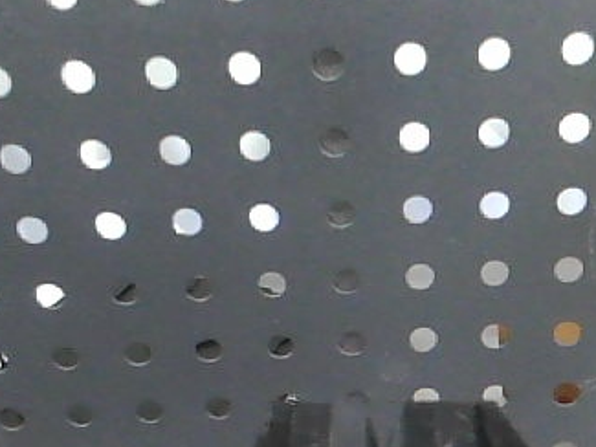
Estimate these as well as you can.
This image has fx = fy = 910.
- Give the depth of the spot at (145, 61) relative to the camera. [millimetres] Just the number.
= 177
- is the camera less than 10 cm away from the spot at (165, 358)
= no
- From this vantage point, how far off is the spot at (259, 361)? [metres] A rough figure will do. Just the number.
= 0.20
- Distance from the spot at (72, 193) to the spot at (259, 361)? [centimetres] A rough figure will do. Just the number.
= 5
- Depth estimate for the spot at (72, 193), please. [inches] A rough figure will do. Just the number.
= 7
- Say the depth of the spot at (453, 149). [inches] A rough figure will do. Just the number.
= 7
